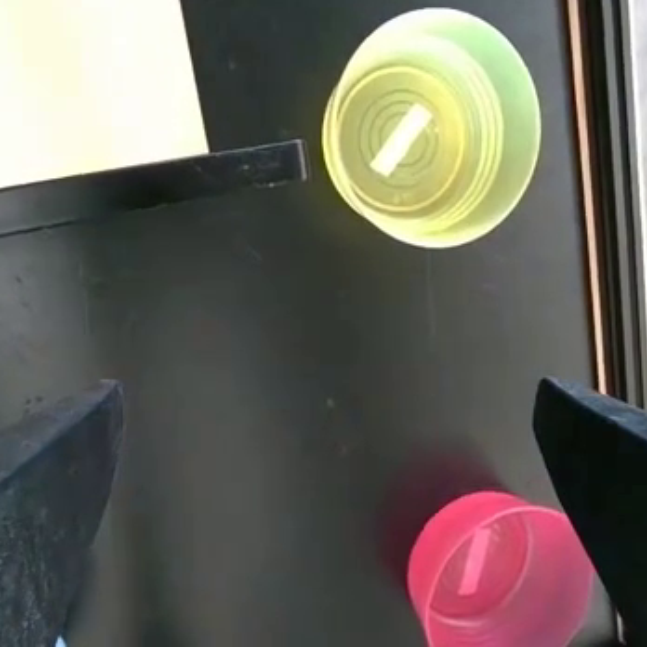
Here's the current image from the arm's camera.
Operator: my fingertips and the yellow bowl at pixel (430, 127): how far apart? Roughly is fine. Spell it out.
Robot: two hundred seventy-seven millimetres
